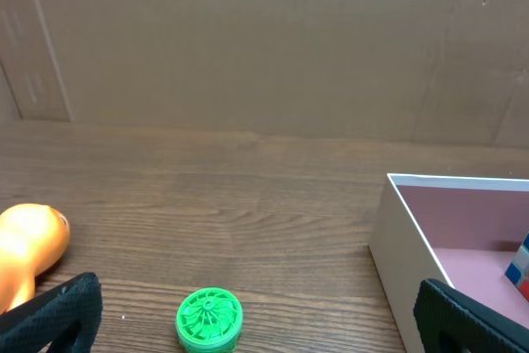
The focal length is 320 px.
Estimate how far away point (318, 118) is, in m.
0.59
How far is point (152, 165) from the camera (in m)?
0.49
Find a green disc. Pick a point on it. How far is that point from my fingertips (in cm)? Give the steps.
Where the fingertips would meet: at (258, 289), depth ≈ 9.5 cm
Green disc: at (210, 317), depth ≈ 24.2 cm
Forward = object depth - fingertip depth = 24.2 - 9.5 = 14.7 cm
Right of the fingertips ≈ -3.8 cm
Down from the fingertips ≈ 7.4 cm
Straight-line distance = √(forward² + right² + down²) = √(14.7² + (-3.8)² + 7.4²) = 16.9 cm
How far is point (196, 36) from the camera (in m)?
0.53
